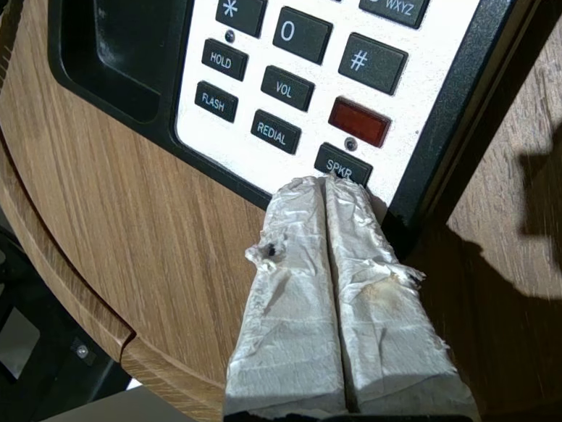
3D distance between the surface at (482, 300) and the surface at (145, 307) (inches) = 5.9
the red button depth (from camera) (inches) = 4.5
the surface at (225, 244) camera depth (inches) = 7.4
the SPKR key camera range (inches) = 4.7
